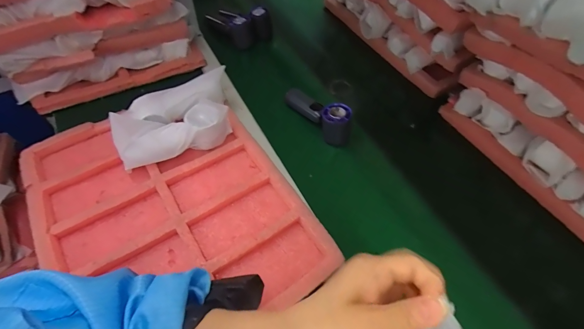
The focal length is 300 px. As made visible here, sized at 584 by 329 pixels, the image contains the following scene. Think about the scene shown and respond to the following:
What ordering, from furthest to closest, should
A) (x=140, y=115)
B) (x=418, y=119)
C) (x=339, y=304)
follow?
1. (x=418, y=119)
2. (x=140, y=115)
3. (x=339, y=304)

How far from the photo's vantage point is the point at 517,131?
0.522 meters

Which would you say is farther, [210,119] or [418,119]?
[418,119]

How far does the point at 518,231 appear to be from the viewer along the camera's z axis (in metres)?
0.619

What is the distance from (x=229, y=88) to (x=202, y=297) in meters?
0.434

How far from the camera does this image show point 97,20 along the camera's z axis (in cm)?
53.6

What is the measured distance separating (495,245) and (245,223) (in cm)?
56.4

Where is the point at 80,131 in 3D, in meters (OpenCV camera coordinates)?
(-0.366, -0.058, 0.511)

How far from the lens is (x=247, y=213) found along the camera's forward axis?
447 mm

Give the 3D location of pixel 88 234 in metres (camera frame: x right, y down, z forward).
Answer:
(-0.288, 0.099, 0.417)

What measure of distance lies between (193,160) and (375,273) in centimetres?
36.1

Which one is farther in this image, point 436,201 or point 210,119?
point 436,201

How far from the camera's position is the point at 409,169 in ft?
2.476

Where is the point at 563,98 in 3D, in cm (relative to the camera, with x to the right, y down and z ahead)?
(38.9, -9.5, 42.4)

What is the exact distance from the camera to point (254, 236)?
41.3cm

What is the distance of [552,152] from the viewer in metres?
0.473

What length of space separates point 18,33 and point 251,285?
561mm

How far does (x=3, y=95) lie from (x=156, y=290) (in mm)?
754

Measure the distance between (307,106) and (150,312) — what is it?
0.431 meters

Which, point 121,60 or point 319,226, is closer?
point 319,226

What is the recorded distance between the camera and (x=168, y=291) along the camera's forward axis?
0.880 feet

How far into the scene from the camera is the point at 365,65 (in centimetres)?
81.4

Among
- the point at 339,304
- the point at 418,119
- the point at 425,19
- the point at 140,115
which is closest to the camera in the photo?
the point at 339,304
